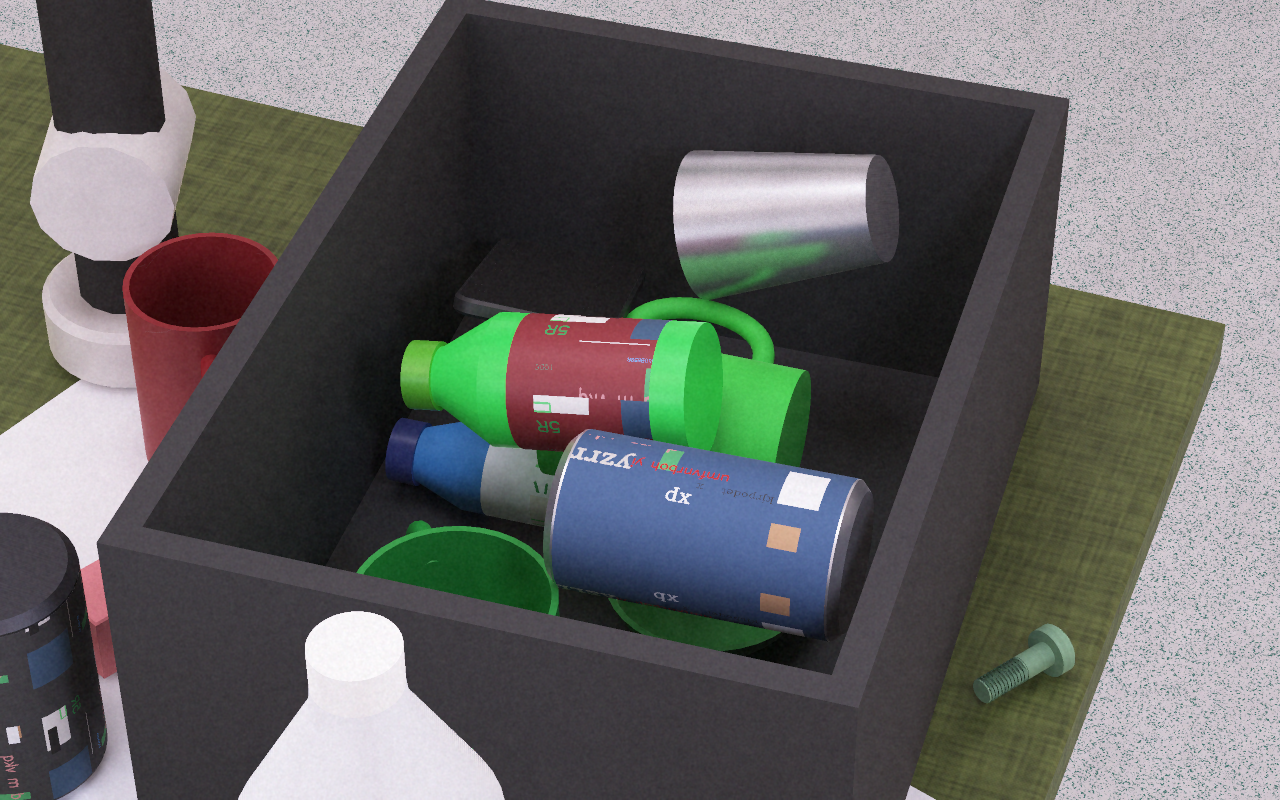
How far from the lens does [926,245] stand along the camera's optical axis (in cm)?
145.8

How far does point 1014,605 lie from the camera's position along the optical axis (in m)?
1.391

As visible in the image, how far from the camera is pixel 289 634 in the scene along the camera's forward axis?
3.852 feet

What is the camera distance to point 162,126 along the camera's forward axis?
1450 mm

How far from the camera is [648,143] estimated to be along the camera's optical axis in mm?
1469

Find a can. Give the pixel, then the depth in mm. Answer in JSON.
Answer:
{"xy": [709, 534], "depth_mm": 1203}

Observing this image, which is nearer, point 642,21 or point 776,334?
point 776,334

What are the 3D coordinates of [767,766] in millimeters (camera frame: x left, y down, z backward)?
(-47, 136, -1141)

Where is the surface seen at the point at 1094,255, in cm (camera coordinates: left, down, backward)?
(-38.7, -12.3, -261.1)

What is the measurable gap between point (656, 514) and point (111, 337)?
38.8 cm

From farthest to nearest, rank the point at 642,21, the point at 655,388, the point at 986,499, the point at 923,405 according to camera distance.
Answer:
the point at 642,21 → the point at 923,405 → the point at 986,499 → the point at 655,388

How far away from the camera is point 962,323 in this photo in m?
1.274

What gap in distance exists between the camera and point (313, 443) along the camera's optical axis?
1.357m

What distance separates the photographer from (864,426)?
1479 millimetres

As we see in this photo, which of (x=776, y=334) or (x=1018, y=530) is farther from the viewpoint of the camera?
(x=776, y=334)

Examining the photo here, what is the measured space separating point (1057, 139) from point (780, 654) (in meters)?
0.263

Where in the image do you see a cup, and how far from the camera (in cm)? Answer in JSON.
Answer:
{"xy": [780, 217], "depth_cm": 135.6}

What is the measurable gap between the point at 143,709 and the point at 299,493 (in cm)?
15.5

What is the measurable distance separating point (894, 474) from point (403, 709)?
54.9cm
